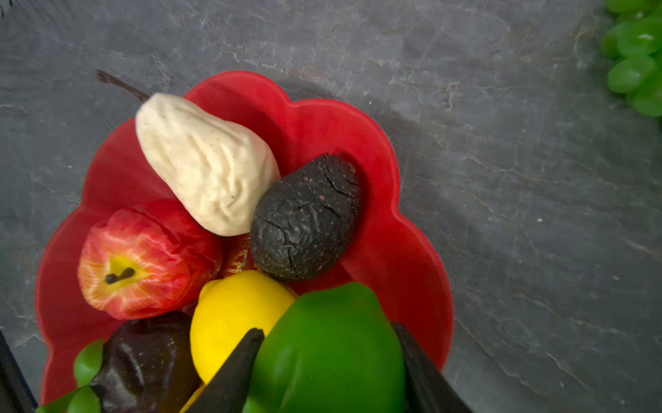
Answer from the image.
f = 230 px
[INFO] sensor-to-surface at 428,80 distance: 18 centimeters
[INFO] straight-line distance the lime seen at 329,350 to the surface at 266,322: 6 centimeters
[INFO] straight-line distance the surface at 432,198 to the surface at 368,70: 11 centimeters
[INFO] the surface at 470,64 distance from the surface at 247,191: 18 centimeters
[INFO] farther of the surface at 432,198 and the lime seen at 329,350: the surface at 432,198
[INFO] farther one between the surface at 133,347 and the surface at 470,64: the surface at 470,64
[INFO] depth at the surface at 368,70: 19 centimeters
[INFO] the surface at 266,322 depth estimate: 11 centimeters
